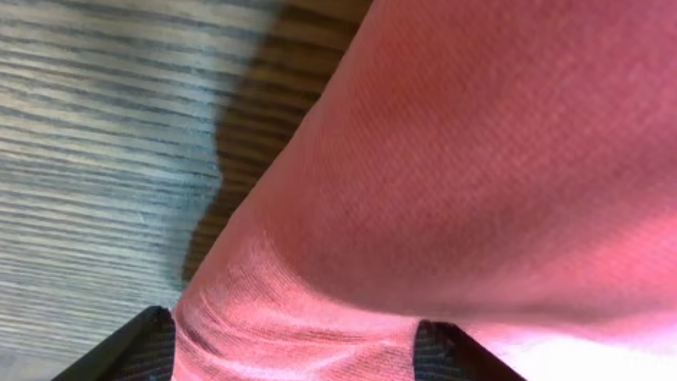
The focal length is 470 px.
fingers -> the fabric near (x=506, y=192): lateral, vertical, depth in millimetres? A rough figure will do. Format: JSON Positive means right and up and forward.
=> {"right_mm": 35, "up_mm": 35, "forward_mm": -4}
